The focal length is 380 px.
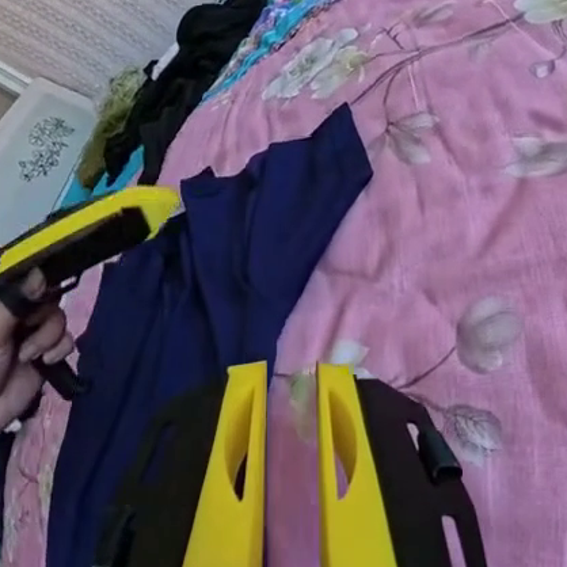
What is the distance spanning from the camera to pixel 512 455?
0.12 m

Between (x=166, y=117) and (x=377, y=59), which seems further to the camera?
(x=166, y=117)

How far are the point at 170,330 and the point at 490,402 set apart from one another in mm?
291

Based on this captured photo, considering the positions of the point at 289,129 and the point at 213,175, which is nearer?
the point at 289,129

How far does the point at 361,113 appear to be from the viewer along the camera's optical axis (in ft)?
0.96

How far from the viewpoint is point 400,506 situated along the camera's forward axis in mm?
65

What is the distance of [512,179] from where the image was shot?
0.595ft

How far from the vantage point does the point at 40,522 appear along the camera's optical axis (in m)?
0.43

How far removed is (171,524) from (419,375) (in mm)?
133

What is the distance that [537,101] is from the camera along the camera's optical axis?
18.9 centimetres

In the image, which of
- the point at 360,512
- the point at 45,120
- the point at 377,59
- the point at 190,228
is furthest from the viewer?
the point at 45,120

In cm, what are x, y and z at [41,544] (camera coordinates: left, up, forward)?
(37.2, -36.6, 40.6)

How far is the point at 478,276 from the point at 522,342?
0.137 ft

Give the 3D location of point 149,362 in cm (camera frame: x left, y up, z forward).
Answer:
(13.6, -7.6, 36.5)

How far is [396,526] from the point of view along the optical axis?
6.1 centimetres

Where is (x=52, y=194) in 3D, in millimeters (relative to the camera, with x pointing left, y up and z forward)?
(1014, 434, 1519)

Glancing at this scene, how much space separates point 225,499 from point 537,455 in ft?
0.39

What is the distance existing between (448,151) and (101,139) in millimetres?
1297

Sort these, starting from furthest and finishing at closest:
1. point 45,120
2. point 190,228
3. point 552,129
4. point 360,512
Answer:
point 45,120 > point 190,228 > point 552,129 > point 360,512

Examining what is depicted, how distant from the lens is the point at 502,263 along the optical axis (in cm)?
16.3

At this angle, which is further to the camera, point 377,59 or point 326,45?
point 326,45

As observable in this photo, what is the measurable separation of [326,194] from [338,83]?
0.14m

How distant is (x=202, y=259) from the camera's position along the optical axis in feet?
1.09
